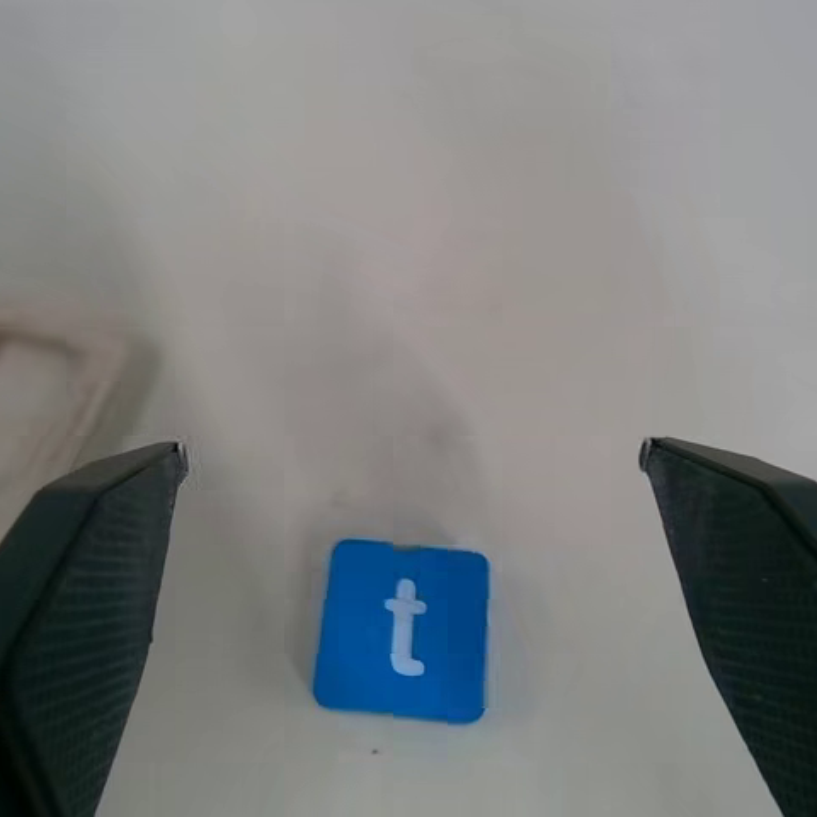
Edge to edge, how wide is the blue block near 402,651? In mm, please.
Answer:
around 31 millimetres
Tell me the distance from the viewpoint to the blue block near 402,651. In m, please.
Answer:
around 0.13 metres
